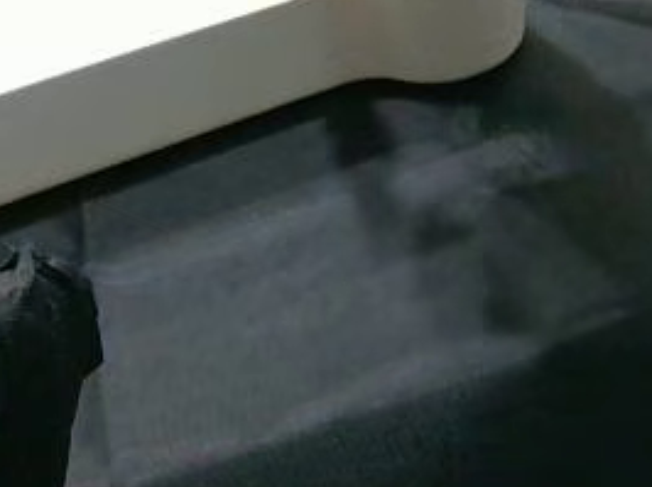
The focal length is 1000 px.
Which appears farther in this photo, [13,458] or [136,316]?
[136,316]

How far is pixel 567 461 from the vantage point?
0.642 feet

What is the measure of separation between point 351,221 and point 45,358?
0.140m

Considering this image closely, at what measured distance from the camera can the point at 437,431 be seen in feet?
0.624

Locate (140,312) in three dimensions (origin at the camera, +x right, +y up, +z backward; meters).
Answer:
(-0.039, -0.015, -0.217)

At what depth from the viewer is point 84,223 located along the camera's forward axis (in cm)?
24.5

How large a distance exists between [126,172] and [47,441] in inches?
6.87

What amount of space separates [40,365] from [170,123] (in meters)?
0.179

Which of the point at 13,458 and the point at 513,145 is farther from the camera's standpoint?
the point at 513,145

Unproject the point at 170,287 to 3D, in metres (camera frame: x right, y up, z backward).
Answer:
(-0.034, -0.009, -0.220)

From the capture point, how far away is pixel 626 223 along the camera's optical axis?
209 millimetres

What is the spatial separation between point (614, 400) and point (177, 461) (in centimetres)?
8.3

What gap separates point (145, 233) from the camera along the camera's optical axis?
238 mm

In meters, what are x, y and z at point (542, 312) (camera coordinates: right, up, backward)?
(0.042, -0.013, -0.195)

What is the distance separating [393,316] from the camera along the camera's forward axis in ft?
0.661

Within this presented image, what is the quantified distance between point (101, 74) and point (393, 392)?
4.75 inches

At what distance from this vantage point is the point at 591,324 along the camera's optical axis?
0.627ft

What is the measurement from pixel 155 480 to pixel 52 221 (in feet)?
0.285

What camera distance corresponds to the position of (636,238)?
0.205m

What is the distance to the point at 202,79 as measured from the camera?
26.2cm
